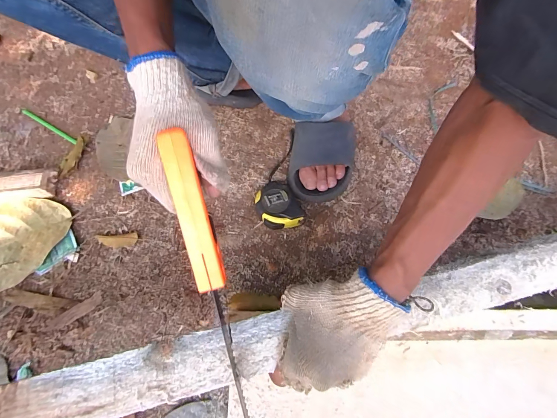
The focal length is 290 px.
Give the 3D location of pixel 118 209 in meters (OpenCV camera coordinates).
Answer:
(-0.275, 0.000, 0.507)

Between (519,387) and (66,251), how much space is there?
672mm

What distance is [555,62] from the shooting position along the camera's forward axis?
0.180 m

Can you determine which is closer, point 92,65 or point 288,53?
point 288,53

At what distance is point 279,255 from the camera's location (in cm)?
47.9

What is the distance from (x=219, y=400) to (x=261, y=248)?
0.218 meters

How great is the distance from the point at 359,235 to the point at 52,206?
1.726ft

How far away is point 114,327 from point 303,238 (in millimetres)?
314

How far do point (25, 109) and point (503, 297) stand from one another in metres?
0.860

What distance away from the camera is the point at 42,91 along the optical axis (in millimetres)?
614

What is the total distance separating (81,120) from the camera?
58.5 centimetres

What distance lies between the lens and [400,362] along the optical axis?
0.393 metres

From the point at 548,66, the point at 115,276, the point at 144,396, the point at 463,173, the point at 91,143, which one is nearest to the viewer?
the point at 548,66

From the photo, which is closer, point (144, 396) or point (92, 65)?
point (144, 396)

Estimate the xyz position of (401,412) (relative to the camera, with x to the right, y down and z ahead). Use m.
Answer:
(0.156, 0.259, 0.374)

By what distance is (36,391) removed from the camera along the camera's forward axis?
0.283 meters

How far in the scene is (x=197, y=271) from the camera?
25.8cm

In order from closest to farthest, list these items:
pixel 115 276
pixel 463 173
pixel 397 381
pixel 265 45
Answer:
pixel 265 45, pixel 463 173, pixel 397 381, pixel 115 276

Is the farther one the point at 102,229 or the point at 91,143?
the point at 91,143

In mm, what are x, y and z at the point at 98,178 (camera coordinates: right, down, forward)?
(-324, -55, 530)

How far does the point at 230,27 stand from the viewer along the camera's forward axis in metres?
0.166

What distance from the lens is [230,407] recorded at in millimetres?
385

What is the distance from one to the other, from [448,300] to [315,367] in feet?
0.574
